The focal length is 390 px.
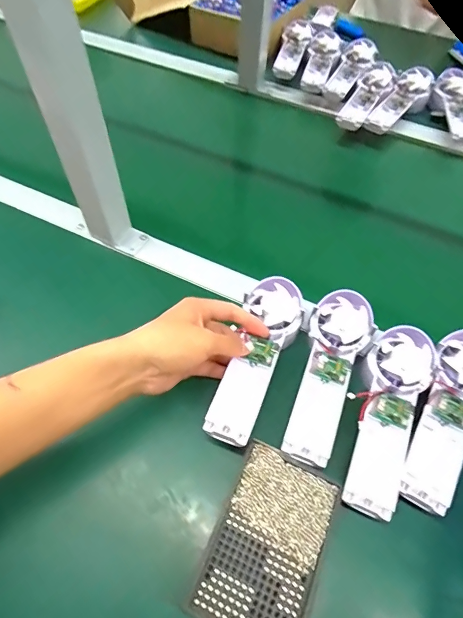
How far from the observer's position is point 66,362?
0.30m

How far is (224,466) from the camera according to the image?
422 millimetres

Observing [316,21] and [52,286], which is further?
[316,21]

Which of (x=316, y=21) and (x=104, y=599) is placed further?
(x=316, y=21)

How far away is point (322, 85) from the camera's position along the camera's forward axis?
0.68 meters

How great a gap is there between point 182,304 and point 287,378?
0.408ft

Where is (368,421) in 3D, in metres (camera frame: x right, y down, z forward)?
(0.129, 0.105, 0.363)

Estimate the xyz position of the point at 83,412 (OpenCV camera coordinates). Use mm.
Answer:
(-117, 82, 307)

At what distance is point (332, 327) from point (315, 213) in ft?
1.34

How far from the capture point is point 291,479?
340 mm

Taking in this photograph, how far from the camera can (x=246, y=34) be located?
0.65 meters

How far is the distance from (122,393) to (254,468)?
0.439 feet

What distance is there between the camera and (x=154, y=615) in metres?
0.37

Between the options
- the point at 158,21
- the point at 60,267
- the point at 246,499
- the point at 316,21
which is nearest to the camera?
the point at 246,499

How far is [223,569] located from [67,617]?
16.8 cm

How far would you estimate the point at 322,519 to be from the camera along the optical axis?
32.3 centimetres

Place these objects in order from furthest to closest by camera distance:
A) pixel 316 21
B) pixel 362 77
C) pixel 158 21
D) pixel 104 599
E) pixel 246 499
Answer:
1. pixel 158 21
2. pixel 316 21
3. pixel 362 77
4. pixel 104 599
5. pixel 246 499

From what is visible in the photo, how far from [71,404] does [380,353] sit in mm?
293

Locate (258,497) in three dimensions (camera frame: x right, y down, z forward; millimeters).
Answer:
(24, 162, 333)

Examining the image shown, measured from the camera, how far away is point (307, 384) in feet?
1.24

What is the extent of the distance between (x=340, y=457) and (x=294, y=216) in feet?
1.70

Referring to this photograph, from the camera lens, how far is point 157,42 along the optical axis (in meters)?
0.87
